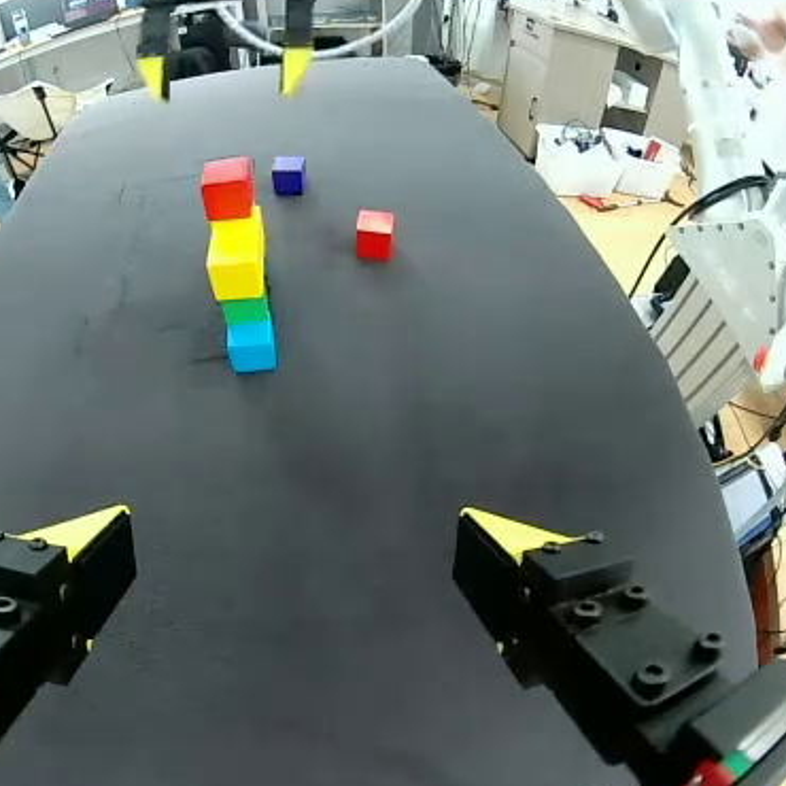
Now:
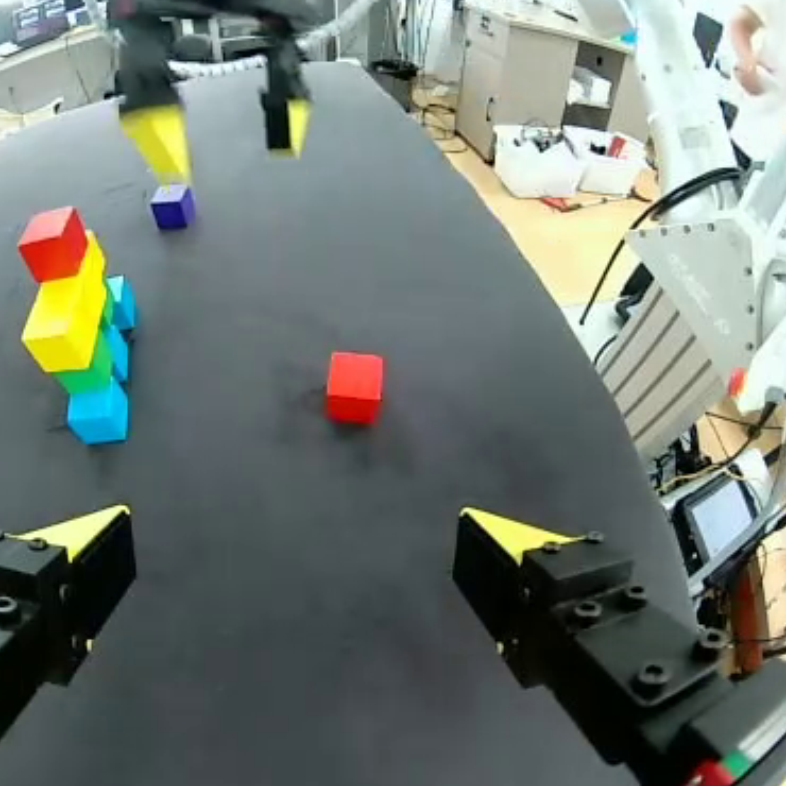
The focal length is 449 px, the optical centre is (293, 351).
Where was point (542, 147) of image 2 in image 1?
[582, 148]
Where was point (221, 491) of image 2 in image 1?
[368, 411]
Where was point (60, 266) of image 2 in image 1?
[236, 207]
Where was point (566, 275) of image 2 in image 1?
hidden
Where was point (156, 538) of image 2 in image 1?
[311, 452]
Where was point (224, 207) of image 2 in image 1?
[333, 180]
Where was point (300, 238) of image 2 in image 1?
[407, 211]
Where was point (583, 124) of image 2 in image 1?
[621, 127]
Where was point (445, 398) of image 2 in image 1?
[538, 344]
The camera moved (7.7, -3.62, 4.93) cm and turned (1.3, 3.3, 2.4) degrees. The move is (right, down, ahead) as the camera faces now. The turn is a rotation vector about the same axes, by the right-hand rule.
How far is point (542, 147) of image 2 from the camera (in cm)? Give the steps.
In image 1: (582, 148)
Lens distortion: too large to triangulate
Depth ≈ 162.0 cm
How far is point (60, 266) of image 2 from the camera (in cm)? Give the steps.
In image 1: (236, 207)
Lens distortion: too large to triangulate
Depth ≈ 22.9 cm
